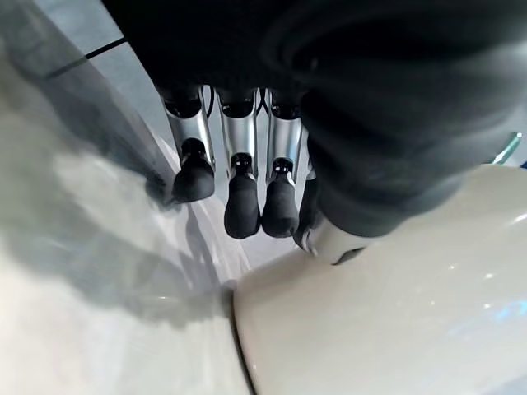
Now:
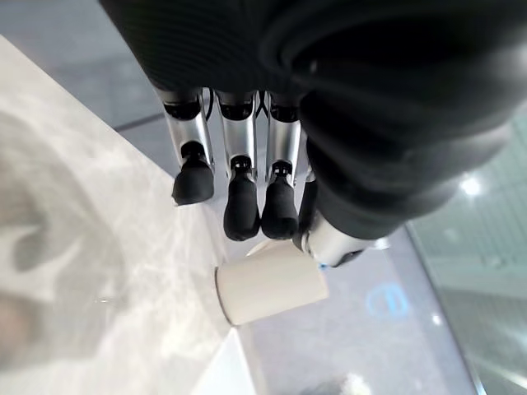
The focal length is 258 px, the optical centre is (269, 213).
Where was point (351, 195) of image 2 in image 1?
on the gripper
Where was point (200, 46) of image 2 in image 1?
on the gripper
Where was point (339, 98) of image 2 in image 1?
on the gripper
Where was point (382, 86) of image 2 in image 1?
on the gripper
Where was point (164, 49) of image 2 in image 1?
on the gripper
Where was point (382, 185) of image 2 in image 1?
on the gripper
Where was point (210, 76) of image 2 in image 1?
on the gripper
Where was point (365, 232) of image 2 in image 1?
on the gripper
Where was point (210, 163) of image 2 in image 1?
on the gripper
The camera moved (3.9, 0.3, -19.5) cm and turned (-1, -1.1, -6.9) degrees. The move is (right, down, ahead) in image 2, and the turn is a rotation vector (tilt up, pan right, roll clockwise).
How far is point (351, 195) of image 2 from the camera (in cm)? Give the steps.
Match in image 1: it moves with the camera, so can't triangulate
Estimated depth ~ 7.4 cm
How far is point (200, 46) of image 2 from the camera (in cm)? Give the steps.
Match in image 1: it moves with the camera, so can't triangulate
Estimated depth ~ 6.0 cm
